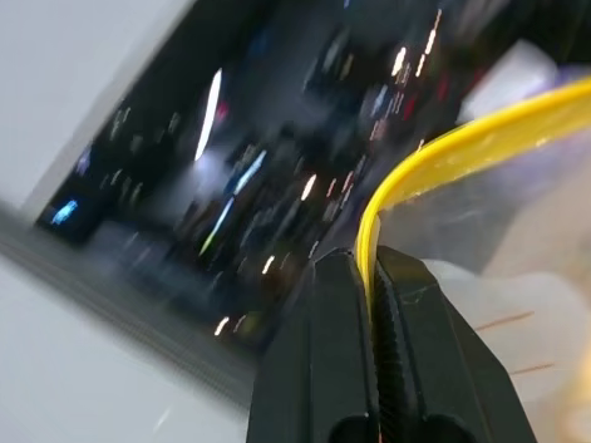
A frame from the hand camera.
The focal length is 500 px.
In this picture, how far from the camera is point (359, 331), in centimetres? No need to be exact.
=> 7 centimetres
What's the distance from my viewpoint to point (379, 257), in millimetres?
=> 86 millimetres
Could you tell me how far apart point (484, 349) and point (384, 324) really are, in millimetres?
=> 16 millimetres
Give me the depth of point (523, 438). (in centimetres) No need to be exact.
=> 6 centimetres
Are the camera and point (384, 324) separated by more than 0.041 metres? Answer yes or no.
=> yes
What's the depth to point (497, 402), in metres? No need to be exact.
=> 0.06 metres
